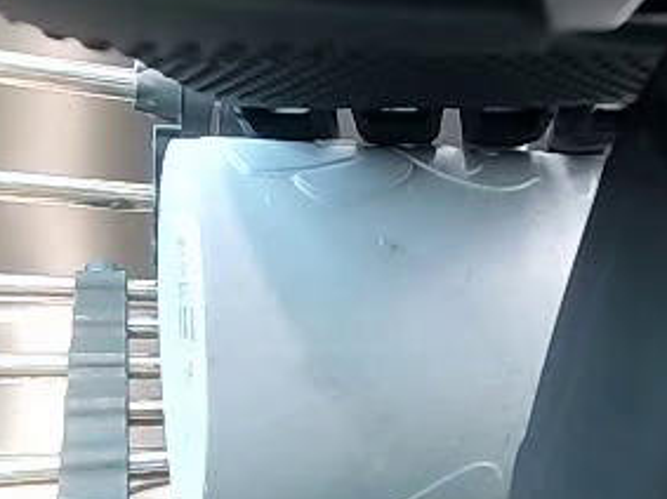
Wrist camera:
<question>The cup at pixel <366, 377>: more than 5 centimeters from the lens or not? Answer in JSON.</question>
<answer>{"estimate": true}</answer>
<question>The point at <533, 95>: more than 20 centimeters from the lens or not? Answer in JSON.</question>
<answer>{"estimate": false}</answer>
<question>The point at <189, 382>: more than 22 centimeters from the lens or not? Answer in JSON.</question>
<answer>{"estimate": false}</answer>
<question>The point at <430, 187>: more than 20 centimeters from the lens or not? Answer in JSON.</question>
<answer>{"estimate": false}</answer>
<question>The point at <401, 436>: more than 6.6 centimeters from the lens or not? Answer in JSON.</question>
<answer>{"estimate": true}</answer>
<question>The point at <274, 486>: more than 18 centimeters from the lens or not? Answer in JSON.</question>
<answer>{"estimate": false}</answer>
